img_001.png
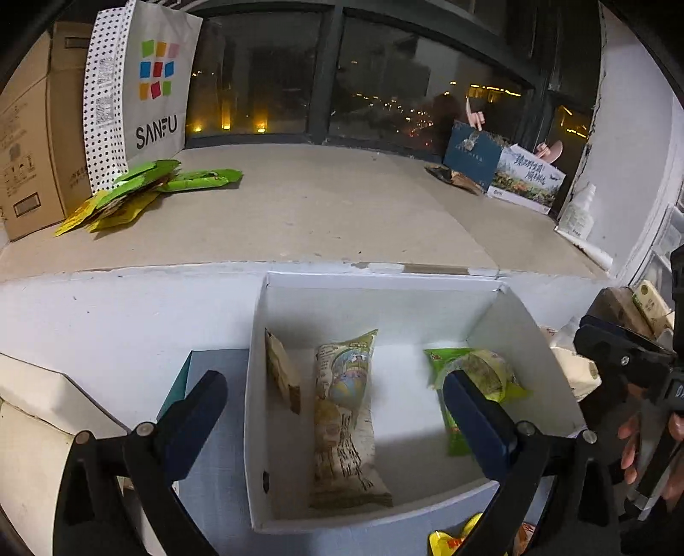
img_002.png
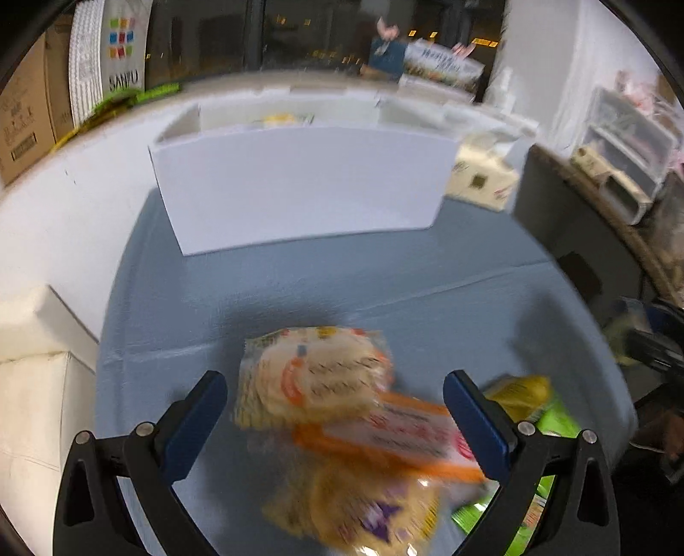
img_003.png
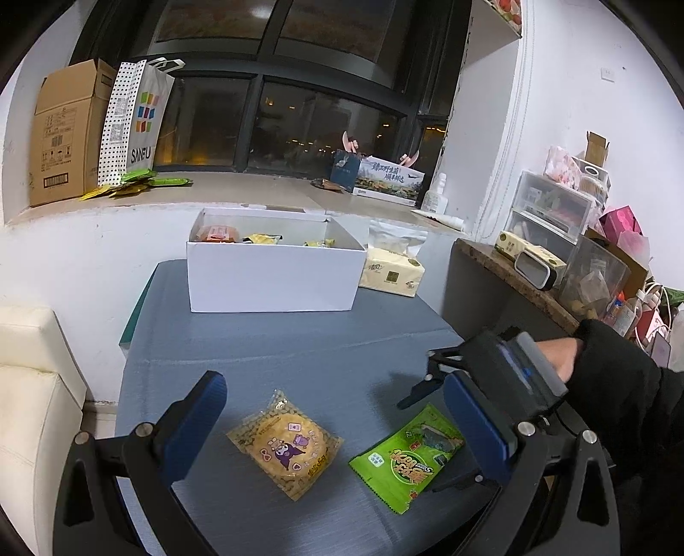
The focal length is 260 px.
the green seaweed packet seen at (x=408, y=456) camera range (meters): 0.235
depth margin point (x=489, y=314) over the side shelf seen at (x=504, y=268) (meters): 0.547
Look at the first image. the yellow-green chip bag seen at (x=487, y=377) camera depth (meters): 0.230
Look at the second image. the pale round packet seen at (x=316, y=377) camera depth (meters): 0.131
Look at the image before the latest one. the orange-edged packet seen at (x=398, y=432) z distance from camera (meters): 0.127
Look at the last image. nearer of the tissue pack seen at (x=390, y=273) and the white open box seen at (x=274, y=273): white open box
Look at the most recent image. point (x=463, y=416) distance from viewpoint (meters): 0.085
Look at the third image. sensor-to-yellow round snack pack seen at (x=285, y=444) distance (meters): 0.213
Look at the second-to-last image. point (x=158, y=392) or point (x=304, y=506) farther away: point (x=158, y=392)
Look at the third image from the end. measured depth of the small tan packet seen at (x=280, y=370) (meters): 0.235
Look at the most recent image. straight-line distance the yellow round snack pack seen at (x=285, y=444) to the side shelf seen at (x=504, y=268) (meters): 0.697
